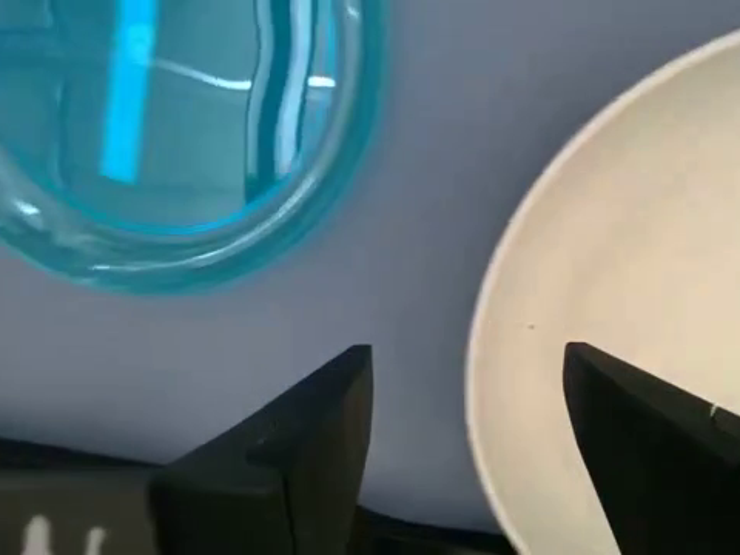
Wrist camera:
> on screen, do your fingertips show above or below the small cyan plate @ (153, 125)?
In the photo, the fingertips are below the small cyan plate @ (153, 125).
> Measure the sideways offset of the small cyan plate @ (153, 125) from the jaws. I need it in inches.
For the small cyan plate @ (153, 125): 3.9in to the left.
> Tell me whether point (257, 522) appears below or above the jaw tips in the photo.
In the photo, point (257, 522) is below the jaw tips.
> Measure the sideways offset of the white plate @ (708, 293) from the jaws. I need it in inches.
For the white plate @ (708, 293): 3.4in to the right.
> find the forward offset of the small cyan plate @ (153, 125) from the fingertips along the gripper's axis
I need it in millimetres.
I'd say 76mm.
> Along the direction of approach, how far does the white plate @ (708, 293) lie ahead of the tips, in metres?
0.060m in the pointing direction.
